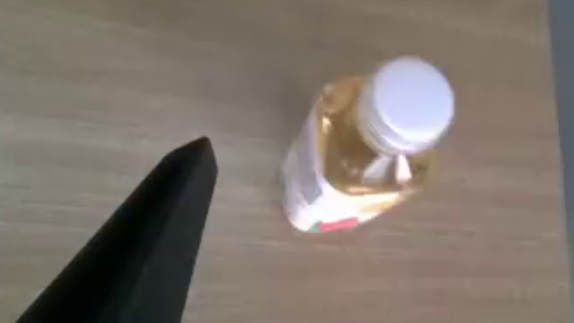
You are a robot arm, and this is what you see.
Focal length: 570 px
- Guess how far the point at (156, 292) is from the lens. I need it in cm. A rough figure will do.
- 10 centimetres
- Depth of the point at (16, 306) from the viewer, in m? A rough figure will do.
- 0.35 metres
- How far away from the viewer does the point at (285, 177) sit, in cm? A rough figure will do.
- 38 centimetres
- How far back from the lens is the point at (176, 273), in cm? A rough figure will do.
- 11 centimetres
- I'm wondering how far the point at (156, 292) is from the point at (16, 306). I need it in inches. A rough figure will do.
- 12 inches
